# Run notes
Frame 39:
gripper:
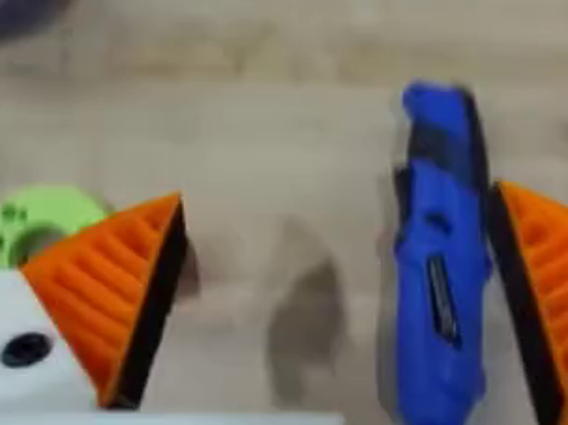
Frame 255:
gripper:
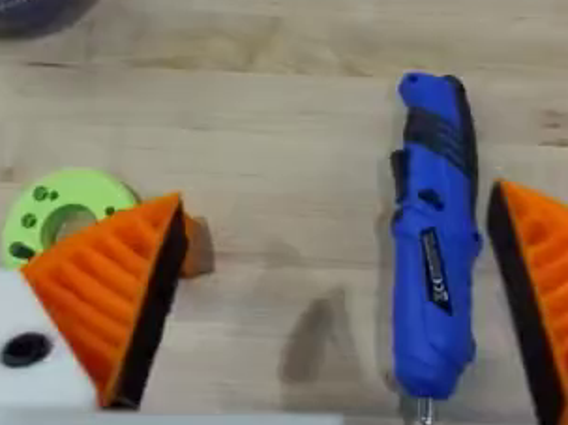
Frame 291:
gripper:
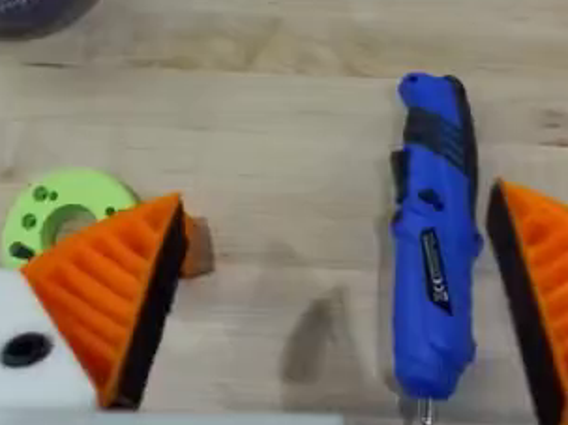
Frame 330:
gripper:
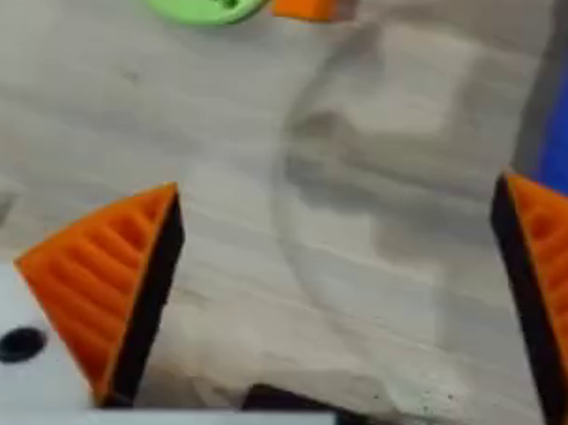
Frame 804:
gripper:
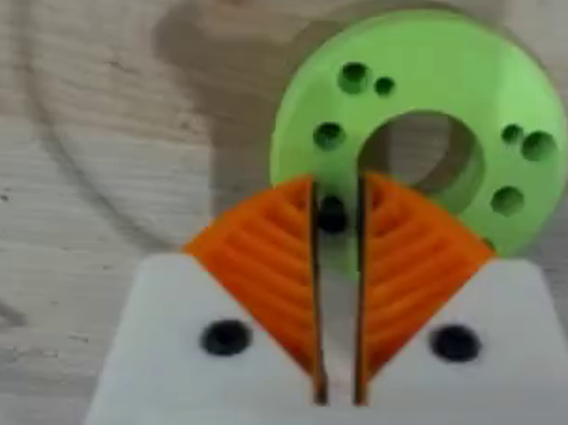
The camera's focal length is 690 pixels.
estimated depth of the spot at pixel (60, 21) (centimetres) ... 20
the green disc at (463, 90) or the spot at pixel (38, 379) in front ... green disc at (463, 90)
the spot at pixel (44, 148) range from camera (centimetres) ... 22
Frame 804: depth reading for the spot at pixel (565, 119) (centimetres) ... 19
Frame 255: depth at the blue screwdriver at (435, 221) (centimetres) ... 41
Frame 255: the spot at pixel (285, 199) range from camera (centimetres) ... 46
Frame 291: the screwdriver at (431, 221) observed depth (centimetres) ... 41
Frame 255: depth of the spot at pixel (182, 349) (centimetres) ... 44
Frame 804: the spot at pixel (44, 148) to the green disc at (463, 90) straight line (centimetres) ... 13
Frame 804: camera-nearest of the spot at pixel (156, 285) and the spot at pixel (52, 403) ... spot at pixel (156, 285)
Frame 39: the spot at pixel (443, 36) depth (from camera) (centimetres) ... 44
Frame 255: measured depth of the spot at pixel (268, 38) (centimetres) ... 49
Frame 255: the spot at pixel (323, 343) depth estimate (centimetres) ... 44
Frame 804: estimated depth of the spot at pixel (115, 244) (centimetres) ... 24
